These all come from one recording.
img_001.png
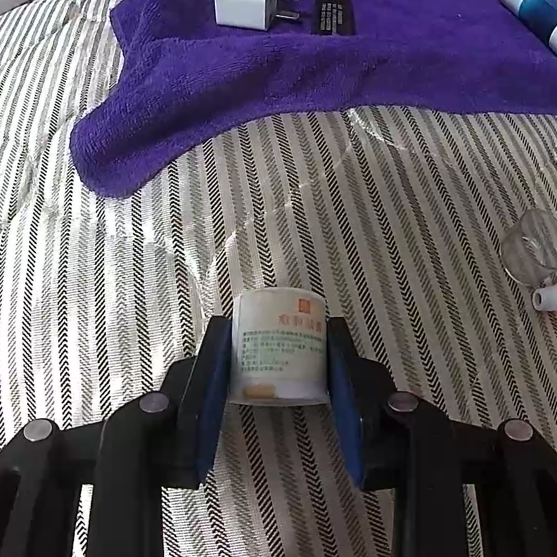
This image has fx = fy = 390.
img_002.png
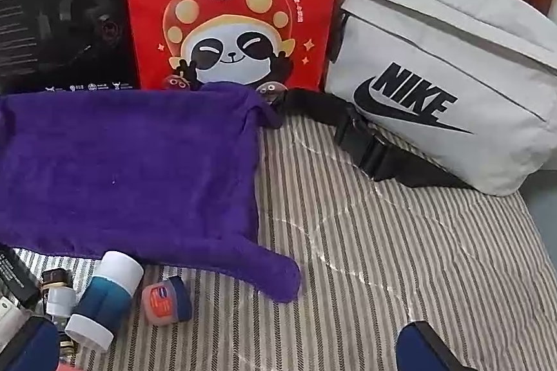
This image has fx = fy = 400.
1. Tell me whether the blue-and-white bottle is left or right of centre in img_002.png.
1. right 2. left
2. left
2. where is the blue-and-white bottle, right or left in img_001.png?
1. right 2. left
1. right
